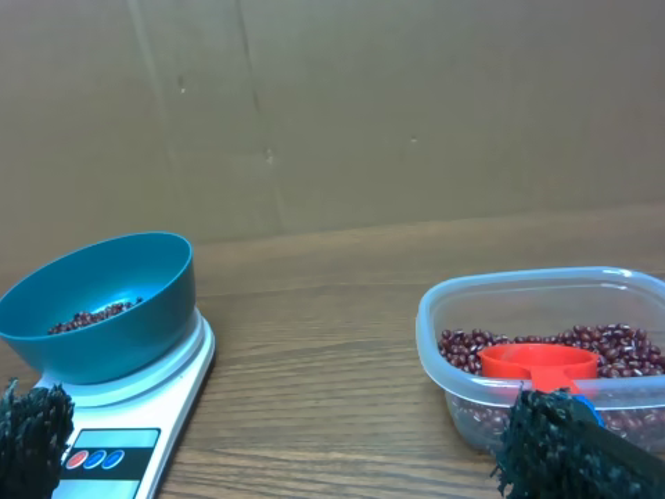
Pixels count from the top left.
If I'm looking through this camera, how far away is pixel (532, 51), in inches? Approximately 21 in.
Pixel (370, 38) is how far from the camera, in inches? It's roughly 21 in from the lens.
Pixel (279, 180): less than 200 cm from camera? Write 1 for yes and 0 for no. 1
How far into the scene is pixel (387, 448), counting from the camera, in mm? Around 305 mm.
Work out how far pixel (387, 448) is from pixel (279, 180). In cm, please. Approximately 41 cm.
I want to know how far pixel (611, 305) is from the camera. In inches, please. 13 in from the camera.
